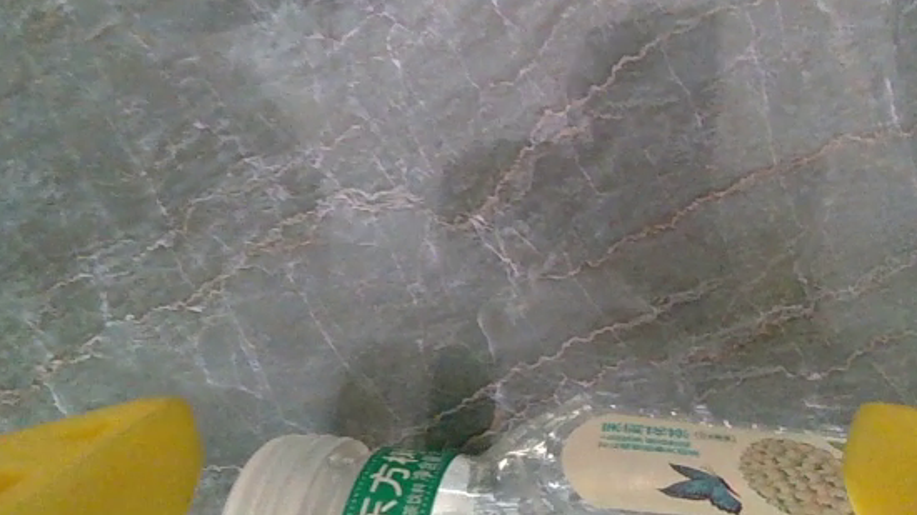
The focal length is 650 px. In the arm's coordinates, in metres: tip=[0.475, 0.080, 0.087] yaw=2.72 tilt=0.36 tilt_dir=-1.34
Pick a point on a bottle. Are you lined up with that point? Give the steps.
Bottle: at (597, 499)
Where the gripper would land: (582, 288)
Gap right in the picture ≈ 0.008 m
Gap up in the picture ≈ -0.026 m
Picture right, in the arm's axes = (cos(yaw), sin(yaw)) = (cos(2.72), sin(2.72)) = (-0.912, 0.409)
Picture up, in the arm's axes = (-sin(yaw), cos(yaw)) = (-0.409, -0.912)
Move = gap right * picture right + gap up * picture up = 0.008 * (-0.912, 0.409) + (-0.026) * (-0.409, -0.912) = (0.003, 0.027) m
Target = tip + move = (0.475, 0.080) + (0.003, 0.027) = (0.478, 0.107) m
Distance to move = sqrt(0.003^2 + 0.027^2) = 0.027 m
Lined up (within 0.02 m)? 0.027 >= 0.02, so no
